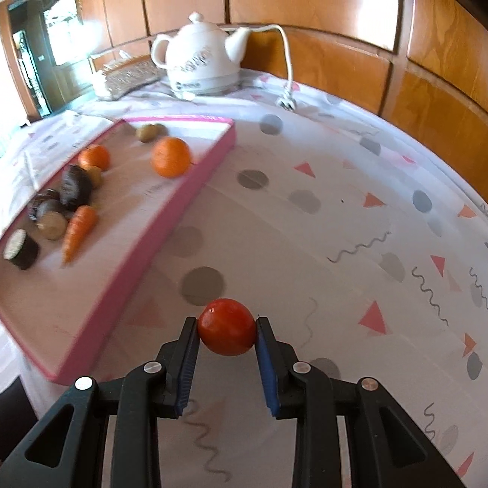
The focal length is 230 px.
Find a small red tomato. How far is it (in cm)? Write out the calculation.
Pixel: (226, 324)
Edge pixels: (202, 312), (253, 344)
Size in the image = √((253 - 202)² + (344 - 312)²) = 60 px
Physical size ≈ 2.9 cm
Depth = focal length × physical size / size in the image = 230 × 2.9 / 60 = 11.1 cm
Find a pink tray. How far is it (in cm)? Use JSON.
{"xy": [61, 314], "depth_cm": 14.8}
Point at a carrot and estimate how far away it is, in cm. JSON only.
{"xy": [84, 219], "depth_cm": 17.9}
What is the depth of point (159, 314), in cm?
15.2
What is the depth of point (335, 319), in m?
0.148
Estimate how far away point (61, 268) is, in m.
0.171
